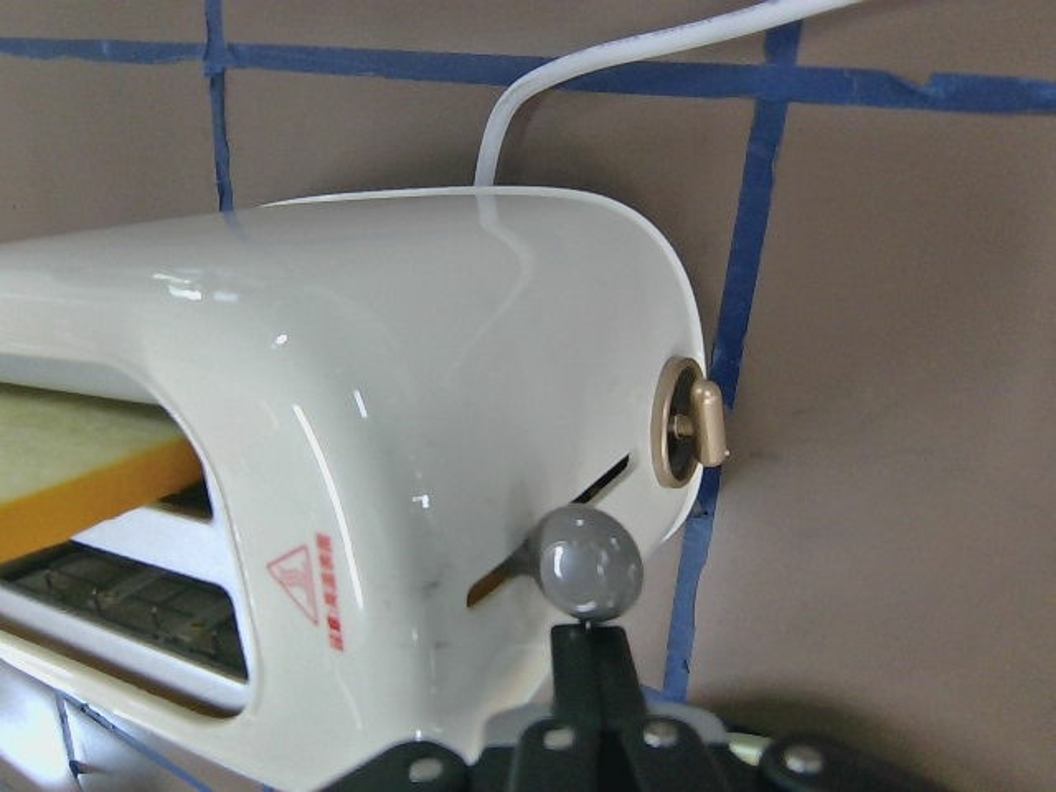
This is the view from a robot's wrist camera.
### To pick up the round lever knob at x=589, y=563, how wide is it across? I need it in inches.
It's about 1.0 in across.

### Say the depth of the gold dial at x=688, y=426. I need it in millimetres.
227 mm, roughly.

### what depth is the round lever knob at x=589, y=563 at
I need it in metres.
Looks like 0.153 m.

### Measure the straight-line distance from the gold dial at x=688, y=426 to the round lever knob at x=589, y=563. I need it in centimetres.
Best guess: 8.5 cm.

